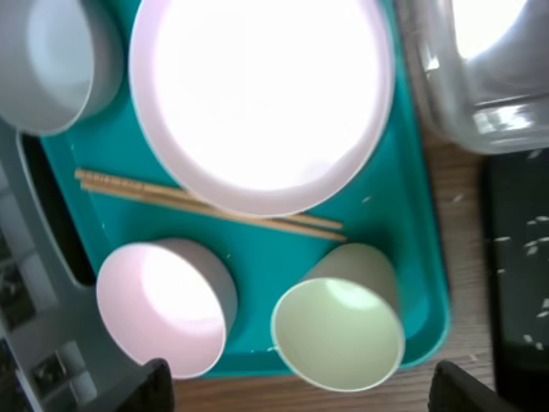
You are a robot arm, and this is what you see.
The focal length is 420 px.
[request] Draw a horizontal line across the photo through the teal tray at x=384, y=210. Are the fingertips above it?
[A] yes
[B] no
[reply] [B] no
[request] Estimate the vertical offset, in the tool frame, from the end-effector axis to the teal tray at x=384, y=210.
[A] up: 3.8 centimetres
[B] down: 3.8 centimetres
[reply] [B] down: 3.8 centimetres
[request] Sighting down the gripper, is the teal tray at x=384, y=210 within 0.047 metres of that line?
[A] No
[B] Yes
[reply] [A] No
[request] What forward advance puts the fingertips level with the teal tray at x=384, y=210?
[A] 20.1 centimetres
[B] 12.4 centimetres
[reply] [A] 20.1 centimetres
